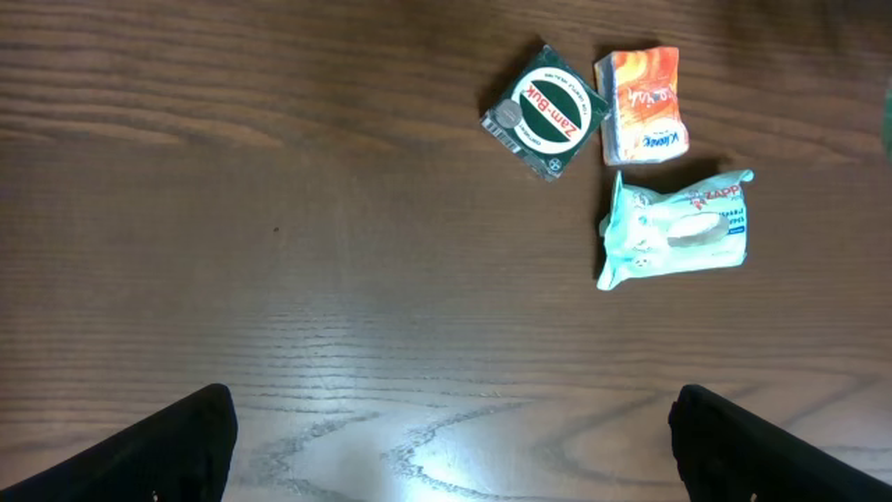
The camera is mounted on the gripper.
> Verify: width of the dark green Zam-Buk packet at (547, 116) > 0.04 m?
yes
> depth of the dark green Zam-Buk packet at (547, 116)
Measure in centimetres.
29.7
